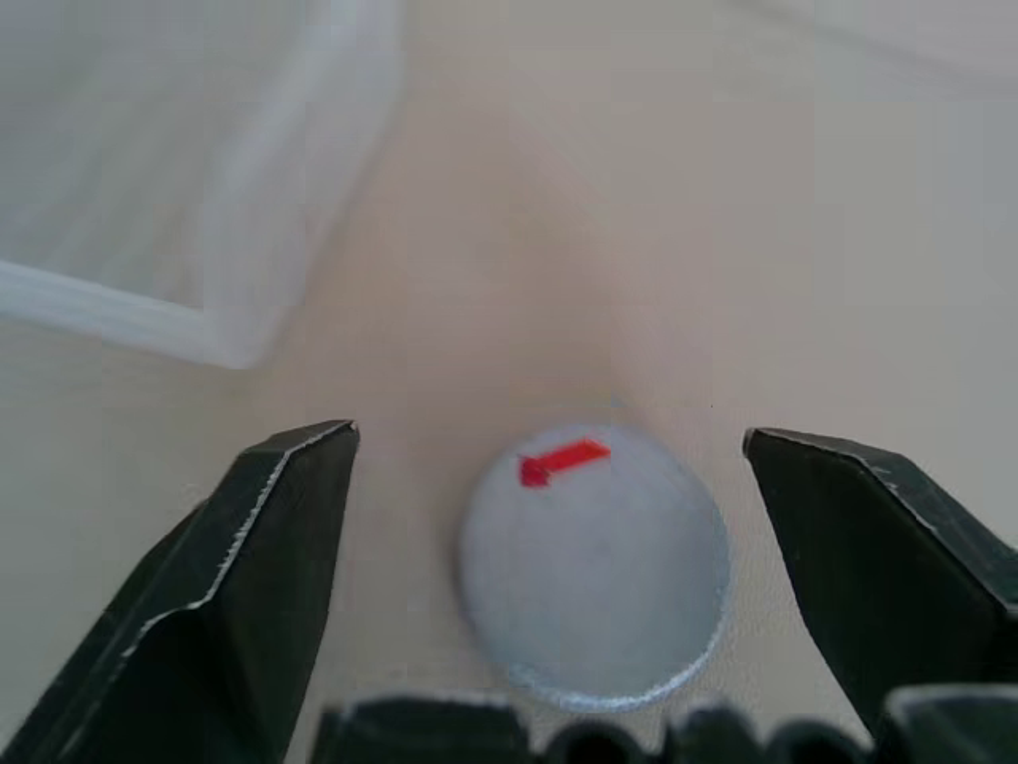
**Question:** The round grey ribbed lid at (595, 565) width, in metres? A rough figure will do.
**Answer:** 0.05 m

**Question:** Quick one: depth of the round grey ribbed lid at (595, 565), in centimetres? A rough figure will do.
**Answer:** 12 cm

